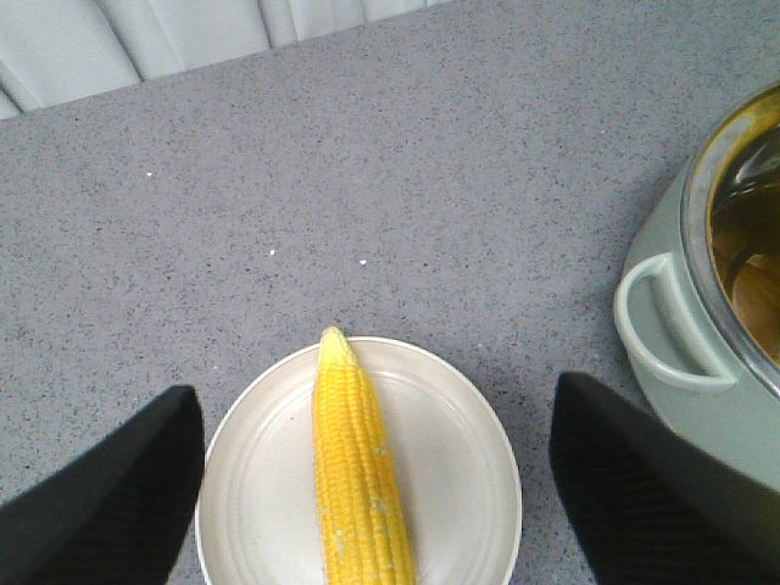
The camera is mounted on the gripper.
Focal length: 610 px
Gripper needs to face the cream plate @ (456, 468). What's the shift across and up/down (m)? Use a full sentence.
The gripper is lined up with the cream plate @ (456, 468) once it moves 0.056 meters to the right and 0.188 meters down.
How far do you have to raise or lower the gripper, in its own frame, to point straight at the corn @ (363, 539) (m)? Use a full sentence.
In the gripper's frame, the vertical correction needed to align with the corn @ (363, 539) is 0.188 meters down.
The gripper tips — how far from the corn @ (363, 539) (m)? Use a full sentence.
The gap between the jaw tips and the corn @ (363, 539) is about 0.243 meters.
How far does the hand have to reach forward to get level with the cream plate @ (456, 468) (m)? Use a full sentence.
Ignoring sideways offset, the cream plate @ (456, 468) is ahead of the fingertips along the gripper's axis by 0.209 meters.
